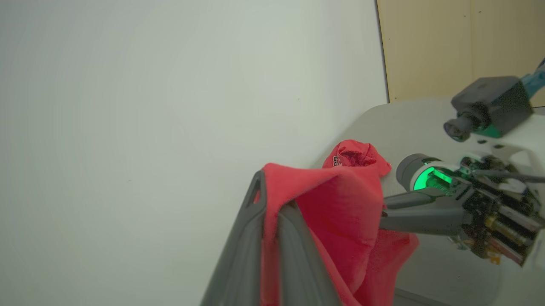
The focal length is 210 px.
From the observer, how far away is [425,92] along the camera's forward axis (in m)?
1.608

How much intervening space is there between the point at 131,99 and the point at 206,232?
1.187 ft

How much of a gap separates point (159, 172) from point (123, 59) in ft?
0.789

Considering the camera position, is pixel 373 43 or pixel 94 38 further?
pixel 373 43

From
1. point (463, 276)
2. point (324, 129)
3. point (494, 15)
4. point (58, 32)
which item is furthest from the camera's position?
point (494, 15)

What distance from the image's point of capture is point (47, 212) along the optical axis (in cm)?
31.8

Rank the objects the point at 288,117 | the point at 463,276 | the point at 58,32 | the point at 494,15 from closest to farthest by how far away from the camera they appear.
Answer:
the point at 58,32
the point at 463,276
the point at 288,117
the point at 494,15

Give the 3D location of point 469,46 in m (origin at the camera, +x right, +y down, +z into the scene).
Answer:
(1.369, -0.709, 1.379)

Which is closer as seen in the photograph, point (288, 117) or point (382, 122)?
point (288, 117)

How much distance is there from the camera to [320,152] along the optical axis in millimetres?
966

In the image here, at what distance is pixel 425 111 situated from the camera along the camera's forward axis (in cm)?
96.6

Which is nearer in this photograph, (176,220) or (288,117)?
(176,220)

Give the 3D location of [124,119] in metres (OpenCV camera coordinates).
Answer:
(-0.294, -0.055, 0.403)

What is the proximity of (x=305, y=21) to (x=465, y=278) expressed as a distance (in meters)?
0.961

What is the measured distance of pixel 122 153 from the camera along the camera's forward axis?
40.1 cm

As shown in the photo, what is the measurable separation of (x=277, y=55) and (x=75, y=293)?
796 millimetres

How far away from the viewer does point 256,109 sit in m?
0.667

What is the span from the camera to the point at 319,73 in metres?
0.946

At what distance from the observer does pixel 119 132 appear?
1.298 ft

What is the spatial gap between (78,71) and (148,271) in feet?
1.369

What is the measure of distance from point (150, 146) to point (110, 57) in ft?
0.610

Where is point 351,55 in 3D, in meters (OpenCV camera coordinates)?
(0.466, -0.553, 1.237)

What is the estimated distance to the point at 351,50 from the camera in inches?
48.69
